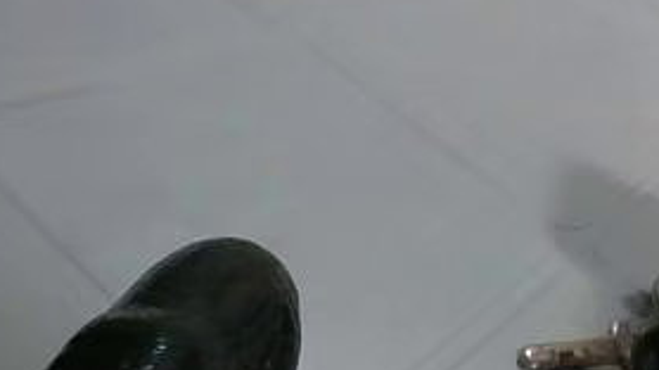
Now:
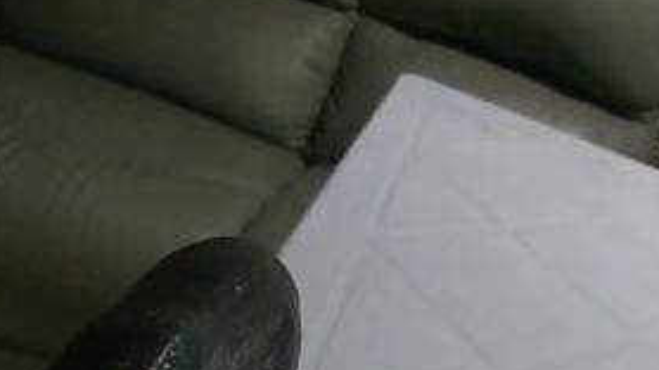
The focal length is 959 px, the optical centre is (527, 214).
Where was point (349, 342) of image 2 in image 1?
out of view
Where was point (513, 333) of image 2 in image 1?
out of view
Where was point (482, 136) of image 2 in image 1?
out of view
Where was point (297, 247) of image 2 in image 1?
out of view
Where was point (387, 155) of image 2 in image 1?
out of view
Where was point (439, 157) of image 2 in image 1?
out of view
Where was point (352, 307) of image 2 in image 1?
out of view
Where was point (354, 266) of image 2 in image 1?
out of view
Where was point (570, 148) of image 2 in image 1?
out of view
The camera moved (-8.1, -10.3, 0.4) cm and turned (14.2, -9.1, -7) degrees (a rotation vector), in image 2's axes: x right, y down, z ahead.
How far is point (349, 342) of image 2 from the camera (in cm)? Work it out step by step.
Match in image 1: out of view, so can't triangulate
Estimated depth ≈ 34.7 cm
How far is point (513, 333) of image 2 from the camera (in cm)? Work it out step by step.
Match in image 1: out of view, so can't triangulate
Estimated depth ≈ 41.0 cm
